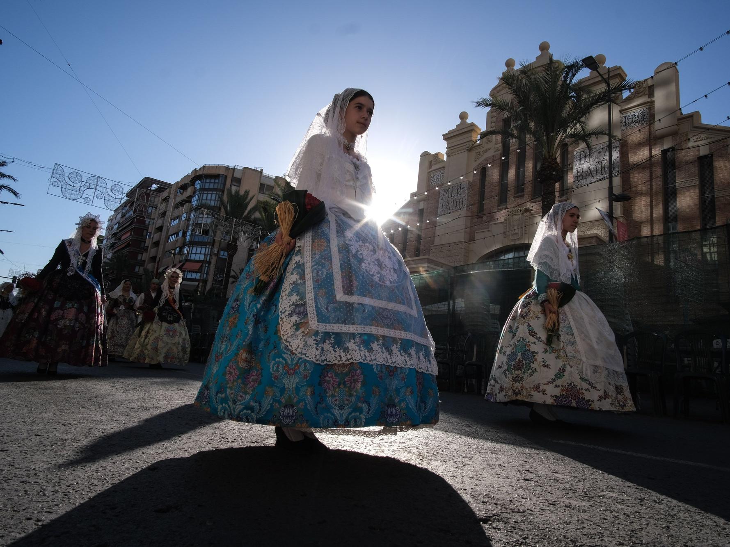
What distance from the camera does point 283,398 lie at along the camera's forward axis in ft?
6.82

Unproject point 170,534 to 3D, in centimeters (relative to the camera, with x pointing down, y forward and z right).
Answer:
(68, 125, -50)

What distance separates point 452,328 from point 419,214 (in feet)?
59.5

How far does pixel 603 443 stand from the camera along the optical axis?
3306 millimetres

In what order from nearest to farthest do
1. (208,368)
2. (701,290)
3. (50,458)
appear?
1. (50,458)
2. (208,368)
3. (701,290)

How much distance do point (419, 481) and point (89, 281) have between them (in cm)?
530

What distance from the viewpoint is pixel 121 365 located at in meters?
8.70

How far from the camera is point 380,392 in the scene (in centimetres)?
209

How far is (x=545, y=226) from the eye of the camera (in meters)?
4.89

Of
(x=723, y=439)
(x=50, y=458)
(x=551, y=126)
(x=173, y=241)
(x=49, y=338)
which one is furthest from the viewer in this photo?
(x=173, y=241)

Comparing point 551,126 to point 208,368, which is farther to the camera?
point 551,126

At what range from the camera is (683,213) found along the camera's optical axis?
17.6m

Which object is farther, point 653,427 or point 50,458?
point 653,427

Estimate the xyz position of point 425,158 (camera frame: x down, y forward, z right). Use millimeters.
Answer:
(-6676, 27661, 3519)

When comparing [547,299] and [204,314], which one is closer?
[547,299]

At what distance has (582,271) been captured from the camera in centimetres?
836

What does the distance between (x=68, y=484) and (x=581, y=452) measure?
264cm

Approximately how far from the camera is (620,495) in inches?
75.1

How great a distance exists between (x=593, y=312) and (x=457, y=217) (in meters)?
20.6

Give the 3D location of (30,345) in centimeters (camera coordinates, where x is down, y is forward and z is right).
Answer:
(81, 537, -373)

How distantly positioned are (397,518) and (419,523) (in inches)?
2.9

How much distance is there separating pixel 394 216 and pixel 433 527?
86.4 feet

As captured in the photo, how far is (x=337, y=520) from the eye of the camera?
1432mm
